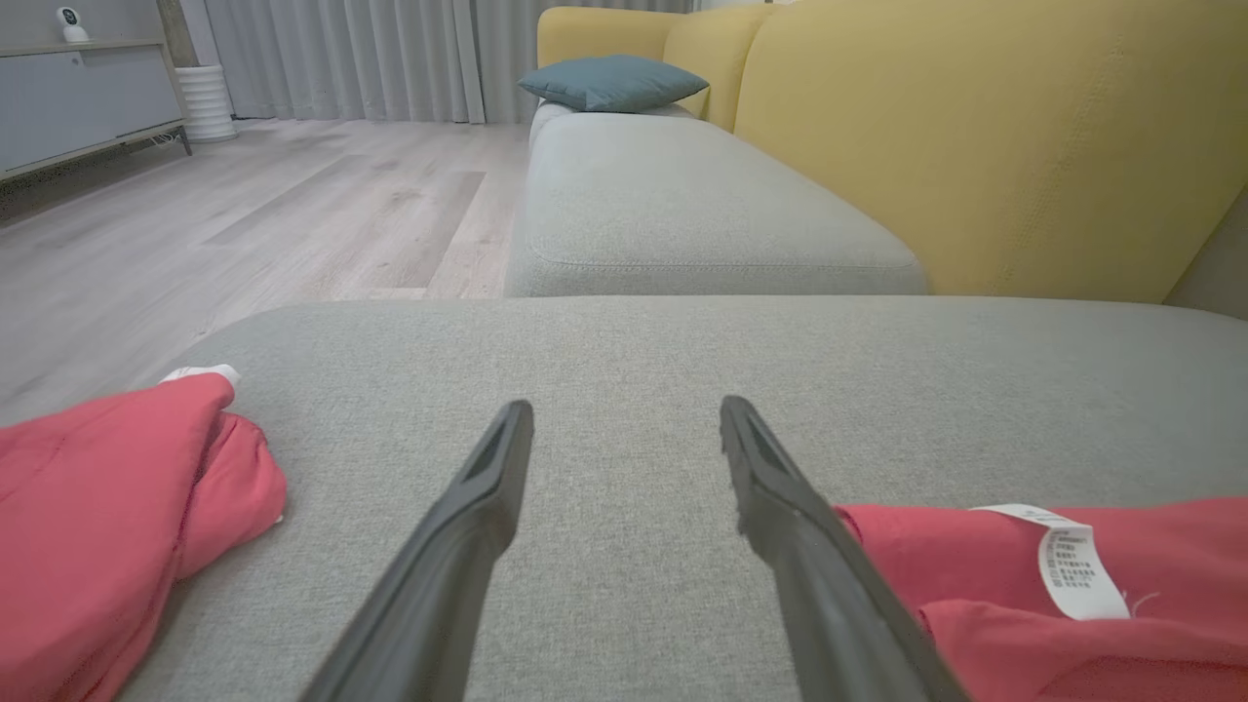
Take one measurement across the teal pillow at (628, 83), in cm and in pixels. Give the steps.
Physical span ≈ 65.2 cm
Edges: (519, 83), (707, 83)
Span in the image = 707 - 519 = 188 px
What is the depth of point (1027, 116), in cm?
53.0
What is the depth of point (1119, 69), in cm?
45.7
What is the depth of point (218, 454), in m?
0.20
